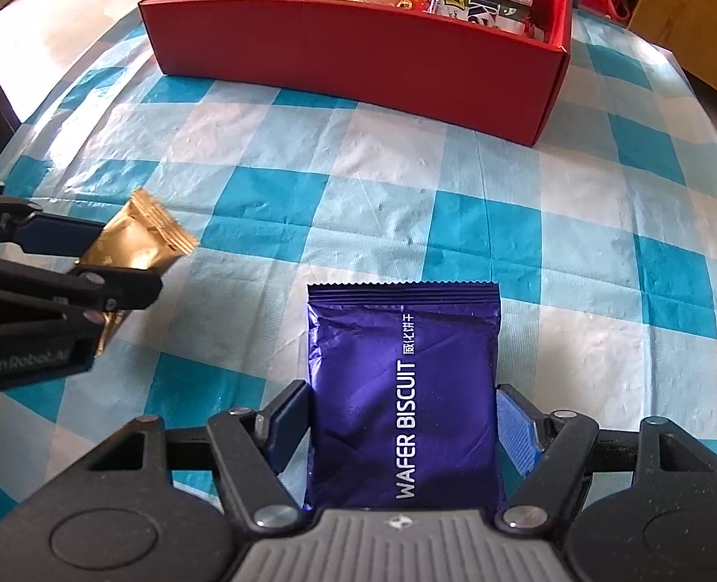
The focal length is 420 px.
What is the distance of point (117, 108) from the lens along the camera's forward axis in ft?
0.875

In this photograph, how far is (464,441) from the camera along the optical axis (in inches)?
4.97

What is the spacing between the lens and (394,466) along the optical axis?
0.126m

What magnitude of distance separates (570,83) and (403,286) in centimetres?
23.2

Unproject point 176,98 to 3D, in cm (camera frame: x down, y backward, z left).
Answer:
(-13.8, -26.5, 13.5)

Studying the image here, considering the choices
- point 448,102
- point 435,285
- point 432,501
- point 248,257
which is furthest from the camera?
point 448,102

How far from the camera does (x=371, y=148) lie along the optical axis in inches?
8.96

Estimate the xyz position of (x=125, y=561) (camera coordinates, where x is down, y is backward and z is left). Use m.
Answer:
(0.036, -0.042, 0.032)

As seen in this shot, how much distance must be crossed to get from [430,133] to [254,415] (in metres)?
0.190

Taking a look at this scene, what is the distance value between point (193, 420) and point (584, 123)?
285 millimetres

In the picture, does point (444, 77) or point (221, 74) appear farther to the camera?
point (221, 74)

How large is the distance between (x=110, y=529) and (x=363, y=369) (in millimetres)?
102

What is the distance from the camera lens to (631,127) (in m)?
0.238

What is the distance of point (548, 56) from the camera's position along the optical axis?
0.169m

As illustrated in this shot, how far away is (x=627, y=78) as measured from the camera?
0.267 metres

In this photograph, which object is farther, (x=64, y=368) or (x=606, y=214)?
(x=606, y=214)

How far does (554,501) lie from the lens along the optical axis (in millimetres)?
57

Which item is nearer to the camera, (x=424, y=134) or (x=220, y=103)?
(x=424, y=134)

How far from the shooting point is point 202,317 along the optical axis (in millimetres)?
188

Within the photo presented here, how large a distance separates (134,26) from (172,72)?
0.529ft

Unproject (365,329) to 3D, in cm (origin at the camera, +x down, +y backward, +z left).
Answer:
(1.3, -14.9, -0.2)

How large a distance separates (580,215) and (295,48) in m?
0.192

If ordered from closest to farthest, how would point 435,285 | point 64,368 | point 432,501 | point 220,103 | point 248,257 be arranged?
point 64,368
point 432,501
point 435,285
point 248,257
point 220,103
